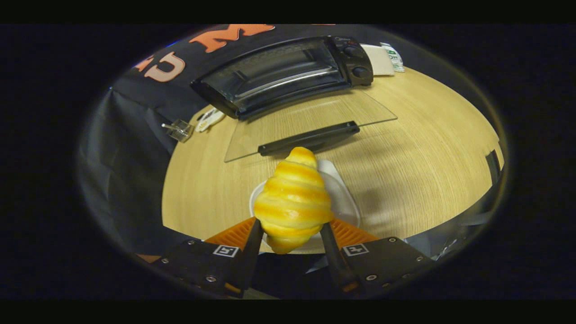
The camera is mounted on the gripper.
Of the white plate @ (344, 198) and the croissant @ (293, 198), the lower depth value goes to the croissant.
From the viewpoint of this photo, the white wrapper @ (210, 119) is 50.4 cm away.
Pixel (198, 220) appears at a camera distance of 30.9 cm.
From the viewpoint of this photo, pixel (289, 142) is 21.0 cm away.
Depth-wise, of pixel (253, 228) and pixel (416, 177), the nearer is pixel (253, 228).
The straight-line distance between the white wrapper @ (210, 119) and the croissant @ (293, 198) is 57.2 cm.
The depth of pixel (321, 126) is 26.1 cm.
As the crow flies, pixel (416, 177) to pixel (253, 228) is 21.3 cm.
